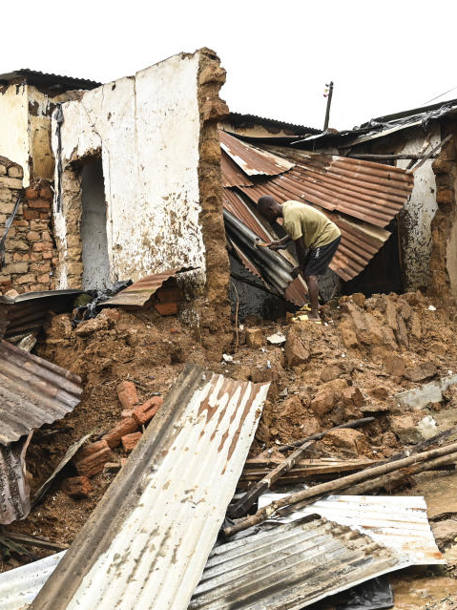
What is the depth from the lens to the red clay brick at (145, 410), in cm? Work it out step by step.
Edge pixels: (135, 419), (162, 399)
Actual size parallel to the image plane ~ 24.3 cm
Size in the image = sqrt((162 - 135)**2 + (419 - 399)**2) = 34 px
Focal length ~ 590 px
Depth = focal length * actual size / size in the image = 590 * 24.3 / 34 = 421.7 cm
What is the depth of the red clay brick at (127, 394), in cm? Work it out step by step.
Edge pixels: (127, 380), (127, 409)
Actual size parallel to the image plane ~ 21.5 cm
Size in the image = 409 - 380 = 29 px
Depth = focal length * actual size / size in the image = 590 * 21.5 / 29 = 437.4 cm
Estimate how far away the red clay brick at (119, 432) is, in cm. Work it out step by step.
Edge pixels: (106, 442), (136, 419)
Actual size parallel to the image plane ~ 25.9 cm
Size in the image = sqrt((136 - 106)**2 + (442 - 419)**2) = 38 px
Depth = focal length * actual size / size in the image = 590 * 25.9 / 38 = 402.1 cm
